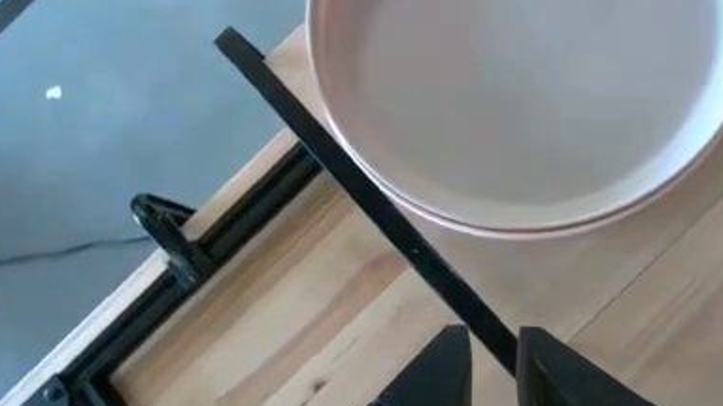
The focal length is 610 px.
Compared with the jaws, is the white plate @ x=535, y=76 on the left or the right? Right.
the depth at the white plate? Measure in cm. It's 27.3 centimetres away.
How much up-down offset separates the white plate from the TCP's approach line in the tool frame? Measure in cm. Moving 3.5 centimetres up aligns it.
